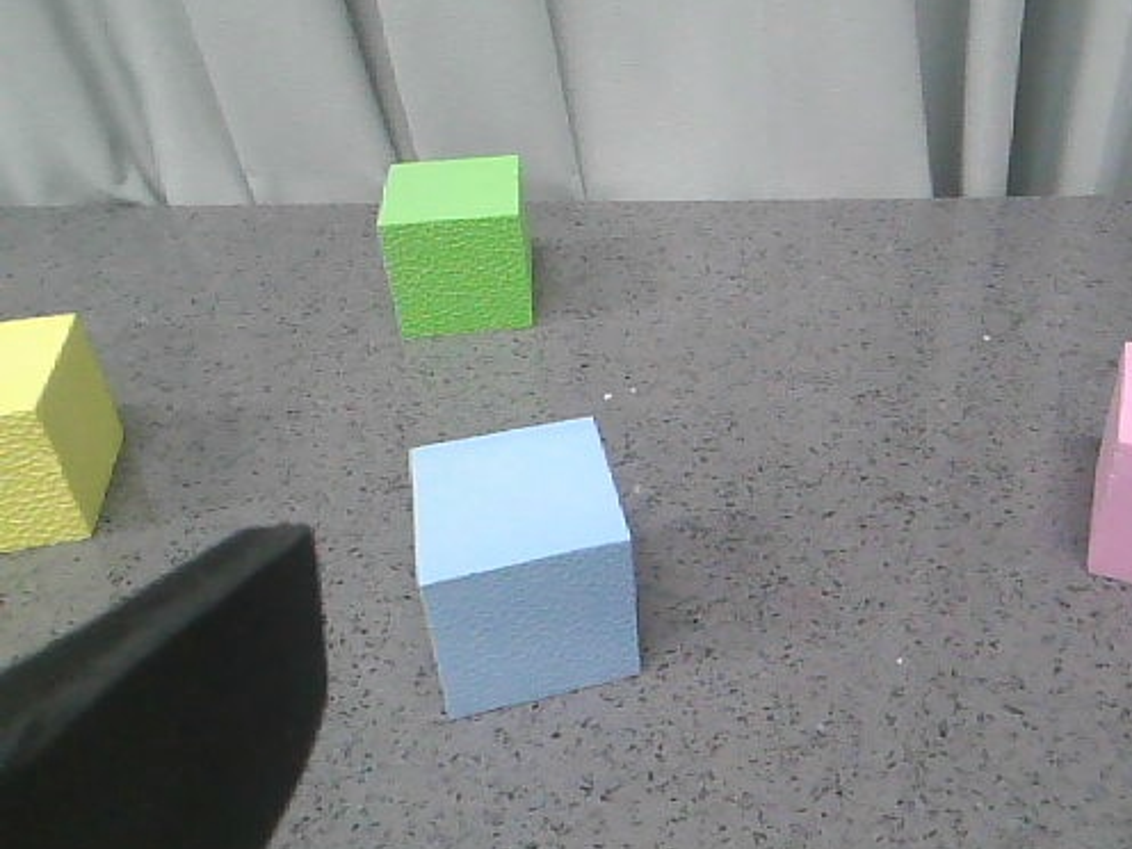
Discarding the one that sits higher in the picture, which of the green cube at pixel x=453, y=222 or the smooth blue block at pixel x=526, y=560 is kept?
The smooth blue block
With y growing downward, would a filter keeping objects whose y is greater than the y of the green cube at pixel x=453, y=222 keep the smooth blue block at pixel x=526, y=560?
Yes
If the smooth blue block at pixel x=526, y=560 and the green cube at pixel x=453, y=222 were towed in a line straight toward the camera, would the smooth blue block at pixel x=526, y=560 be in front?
Yes
